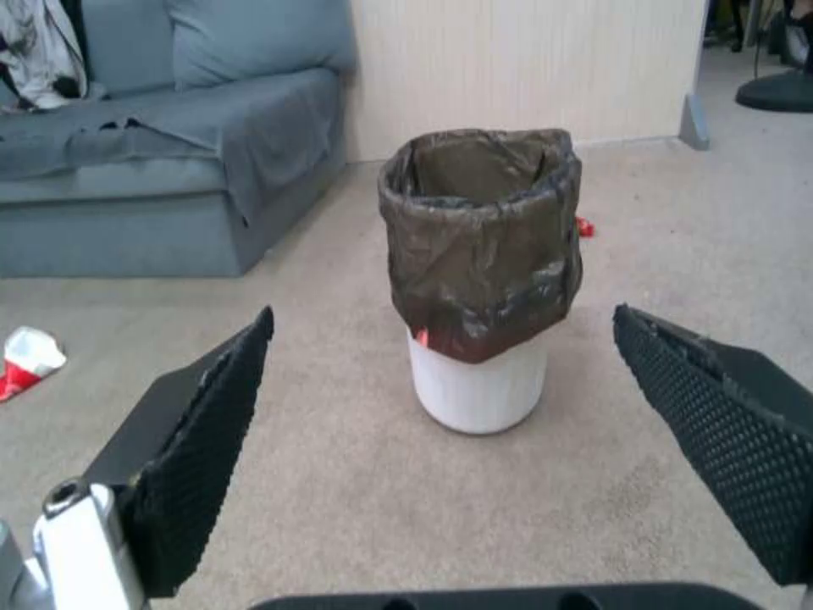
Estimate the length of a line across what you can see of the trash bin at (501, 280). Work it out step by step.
Physical span ≈ 23.3 cm
Edges: (390, 282), (580, 280)
Span in the image = sqrt((580 - 390)^2 + (282 - 280)^2) = 190 px
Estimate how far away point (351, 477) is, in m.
0.53
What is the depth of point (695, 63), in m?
1.38
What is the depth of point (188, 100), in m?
1.25
